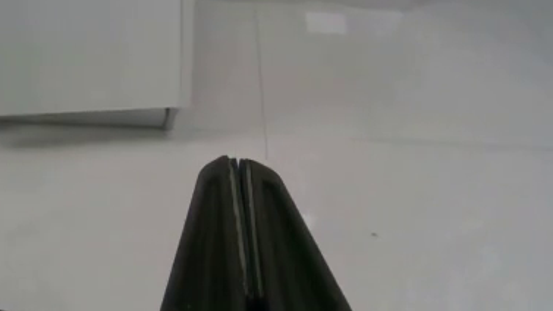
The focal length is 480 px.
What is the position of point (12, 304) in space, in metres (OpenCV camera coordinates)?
(-0.411, 0.233, 0.684)

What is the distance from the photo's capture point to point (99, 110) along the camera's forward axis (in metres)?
0.875

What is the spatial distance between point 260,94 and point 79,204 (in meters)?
0.481

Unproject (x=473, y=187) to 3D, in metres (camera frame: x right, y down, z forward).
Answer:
(0.393, 0.067, 1.041)

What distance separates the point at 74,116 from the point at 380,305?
68.2cm

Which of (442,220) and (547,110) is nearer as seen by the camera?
(442,220)

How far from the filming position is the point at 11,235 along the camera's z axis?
0.760m

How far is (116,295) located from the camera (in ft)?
2.400

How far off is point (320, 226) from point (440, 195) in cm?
27.1

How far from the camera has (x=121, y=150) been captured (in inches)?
36.26

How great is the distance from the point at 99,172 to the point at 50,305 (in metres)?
0.273

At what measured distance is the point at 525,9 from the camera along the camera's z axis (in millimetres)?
1540

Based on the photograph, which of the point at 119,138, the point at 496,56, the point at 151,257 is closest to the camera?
the point at 151,257

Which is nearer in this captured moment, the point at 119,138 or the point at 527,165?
the point at 119,138

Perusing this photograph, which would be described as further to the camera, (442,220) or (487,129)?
(487,129)

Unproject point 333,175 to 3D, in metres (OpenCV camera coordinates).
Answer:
(0.111, 0.042, 0.995)

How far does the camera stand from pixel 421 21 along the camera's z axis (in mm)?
1410

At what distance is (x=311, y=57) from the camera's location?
4.030 ft

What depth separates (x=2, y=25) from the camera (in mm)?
719

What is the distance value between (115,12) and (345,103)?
585 mm

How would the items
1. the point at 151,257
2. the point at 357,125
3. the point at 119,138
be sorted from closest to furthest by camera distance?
the point at 151,257, the point at 119,138, the point at 357,125

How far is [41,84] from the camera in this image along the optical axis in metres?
0.813

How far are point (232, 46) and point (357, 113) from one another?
34.8 centimetres
